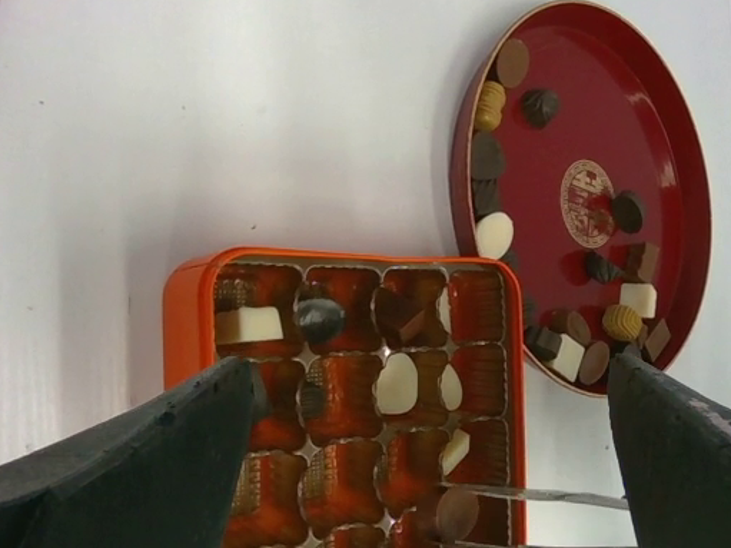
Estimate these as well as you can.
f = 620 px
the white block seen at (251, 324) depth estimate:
11.1 in
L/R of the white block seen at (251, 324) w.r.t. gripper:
left
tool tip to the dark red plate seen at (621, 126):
17.3 in
